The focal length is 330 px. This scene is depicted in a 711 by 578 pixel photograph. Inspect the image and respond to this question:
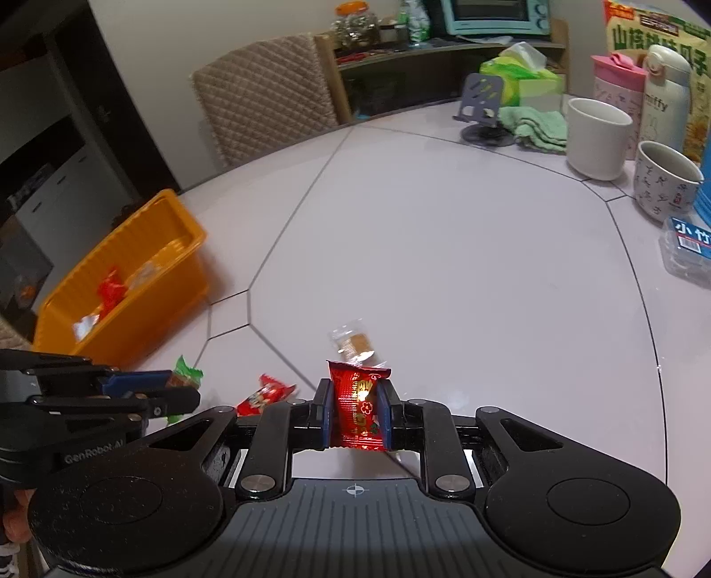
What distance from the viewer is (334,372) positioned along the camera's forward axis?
0.150m

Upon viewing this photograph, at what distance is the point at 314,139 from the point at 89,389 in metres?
0.518

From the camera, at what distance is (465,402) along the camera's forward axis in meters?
0.202

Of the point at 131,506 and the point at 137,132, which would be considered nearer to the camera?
the point at 131,506

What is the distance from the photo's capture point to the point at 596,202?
28.5cm

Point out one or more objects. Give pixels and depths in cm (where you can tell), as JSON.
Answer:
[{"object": "red-wrapped candy", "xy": [359, 407], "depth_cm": 13.8}, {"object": "orange tray", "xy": [178, 249]}]

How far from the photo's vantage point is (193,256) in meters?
0.288

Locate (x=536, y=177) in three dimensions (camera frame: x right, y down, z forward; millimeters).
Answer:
(217, -154, 332)

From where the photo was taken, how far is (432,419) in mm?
86

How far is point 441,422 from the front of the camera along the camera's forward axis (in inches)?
3.29

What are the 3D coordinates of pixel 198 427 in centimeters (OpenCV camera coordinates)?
(-4.2, 3.3, 8.0)

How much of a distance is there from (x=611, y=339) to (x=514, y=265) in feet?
0.346

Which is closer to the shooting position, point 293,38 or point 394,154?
point 394,154

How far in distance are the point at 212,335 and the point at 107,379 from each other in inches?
5.16

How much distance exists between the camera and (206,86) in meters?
0.846

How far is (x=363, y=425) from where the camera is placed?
5.34 inches

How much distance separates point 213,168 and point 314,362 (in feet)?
4.507

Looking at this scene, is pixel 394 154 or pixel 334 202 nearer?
pixel 334 202
